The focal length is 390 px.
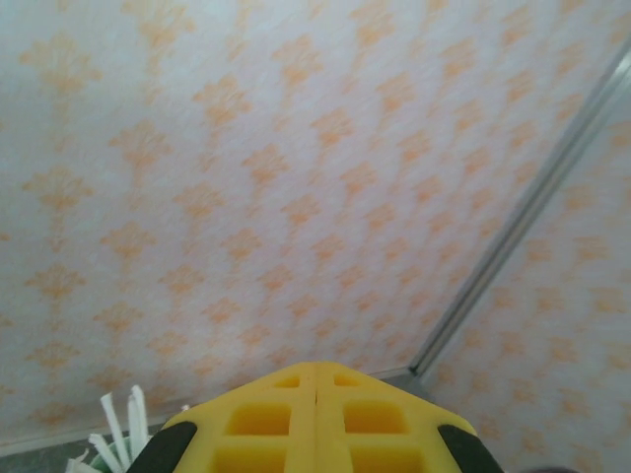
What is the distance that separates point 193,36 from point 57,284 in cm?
31.9

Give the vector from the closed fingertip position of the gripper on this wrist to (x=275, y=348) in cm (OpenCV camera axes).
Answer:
(-6.5, 16.7, 61.2)

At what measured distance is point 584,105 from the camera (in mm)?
667

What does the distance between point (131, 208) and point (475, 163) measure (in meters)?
0.524

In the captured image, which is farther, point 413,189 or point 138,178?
point 413,189

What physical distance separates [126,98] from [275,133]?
16.1 centimetres

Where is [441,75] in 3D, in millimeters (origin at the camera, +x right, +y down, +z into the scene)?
(170, -212, 503)

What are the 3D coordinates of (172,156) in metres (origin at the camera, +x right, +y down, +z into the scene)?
(-0.151, -0.088, 0.420)

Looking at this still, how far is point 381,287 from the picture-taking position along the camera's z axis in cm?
73.4

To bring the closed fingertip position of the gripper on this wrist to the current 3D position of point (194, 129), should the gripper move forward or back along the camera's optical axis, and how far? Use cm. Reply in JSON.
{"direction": "forward", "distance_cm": 32.0}

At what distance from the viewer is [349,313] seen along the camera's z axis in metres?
0.742

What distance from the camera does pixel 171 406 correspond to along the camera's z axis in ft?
2.202

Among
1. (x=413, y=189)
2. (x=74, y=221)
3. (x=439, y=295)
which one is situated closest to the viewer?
(x=74, y=221)

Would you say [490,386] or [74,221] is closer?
[74,221]

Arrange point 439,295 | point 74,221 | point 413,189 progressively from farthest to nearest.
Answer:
point 439,295 > point 413,189 > point 74,221

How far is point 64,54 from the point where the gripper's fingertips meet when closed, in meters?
0.371

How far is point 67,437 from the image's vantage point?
576mm

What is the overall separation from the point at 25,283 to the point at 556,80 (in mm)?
785

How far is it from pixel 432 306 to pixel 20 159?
776mm

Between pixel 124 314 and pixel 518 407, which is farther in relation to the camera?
pixel 518 407

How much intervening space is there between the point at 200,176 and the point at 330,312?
37.6 centimetres

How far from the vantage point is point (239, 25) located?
0.372m

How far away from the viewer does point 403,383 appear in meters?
0.926

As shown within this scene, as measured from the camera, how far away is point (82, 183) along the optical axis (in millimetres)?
398

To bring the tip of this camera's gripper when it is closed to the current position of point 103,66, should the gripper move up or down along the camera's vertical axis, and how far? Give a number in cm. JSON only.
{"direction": "up", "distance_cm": 18.9}

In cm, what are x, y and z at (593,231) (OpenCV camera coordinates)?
(50.0, -1.1, 68.1)

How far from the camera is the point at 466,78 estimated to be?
1.722ft
